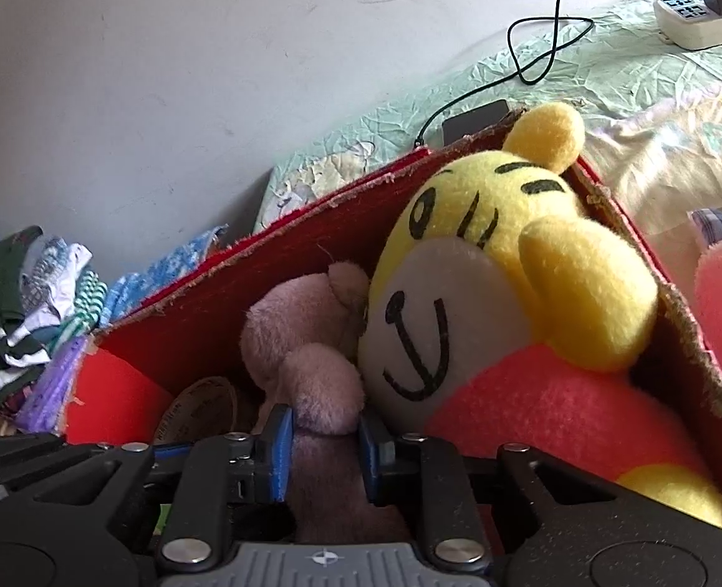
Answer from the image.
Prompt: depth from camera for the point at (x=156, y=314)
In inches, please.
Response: Roughly 10.2 inches.

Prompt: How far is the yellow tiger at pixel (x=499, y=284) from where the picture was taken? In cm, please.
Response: I'd estimate 12.9 centimeters.

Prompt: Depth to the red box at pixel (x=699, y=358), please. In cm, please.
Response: The red box at pixel (x=699, y=358) sits about 8.7 centimeters away.

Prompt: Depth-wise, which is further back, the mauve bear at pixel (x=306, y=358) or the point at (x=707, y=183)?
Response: The more distant is the point at (x=707, y=183).

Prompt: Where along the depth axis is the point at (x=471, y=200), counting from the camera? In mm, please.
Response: Around 141 millimeters.

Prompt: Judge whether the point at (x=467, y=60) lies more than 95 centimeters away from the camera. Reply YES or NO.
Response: NO.

